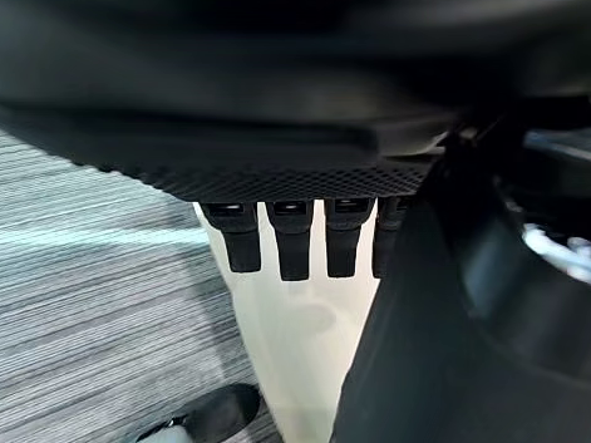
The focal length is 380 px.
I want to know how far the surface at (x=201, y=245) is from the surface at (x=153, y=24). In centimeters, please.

62.4 centimeters

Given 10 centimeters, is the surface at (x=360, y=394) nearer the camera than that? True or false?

true

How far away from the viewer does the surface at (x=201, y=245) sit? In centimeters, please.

65.4 centimeters

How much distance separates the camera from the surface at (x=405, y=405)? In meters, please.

0.069 meters

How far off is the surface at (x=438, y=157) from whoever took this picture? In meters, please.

0.071 meters

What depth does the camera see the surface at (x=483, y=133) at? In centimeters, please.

6.3 centimeters

